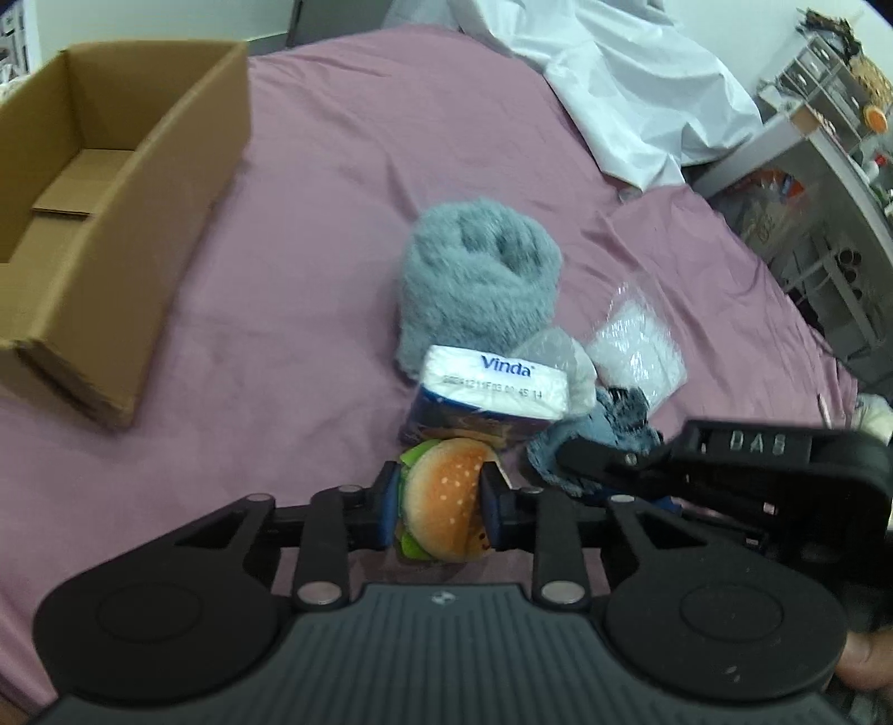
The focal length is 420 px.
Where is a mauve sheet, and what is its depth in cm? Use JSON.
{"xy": [346, 168], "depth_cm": 25.1}
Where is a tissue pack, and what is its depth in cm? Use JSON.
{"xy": [490, 385], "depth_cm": 13.5}
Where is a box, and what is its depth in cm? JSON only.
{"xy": [111, 223], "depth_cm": 10.4}
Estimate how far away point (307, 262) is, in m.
0.216
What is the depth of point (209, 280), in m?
0.195
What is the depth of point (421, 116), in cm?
31.3
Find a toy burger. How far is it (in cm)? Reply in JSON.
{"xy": [443, 505], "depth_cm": 13.2}
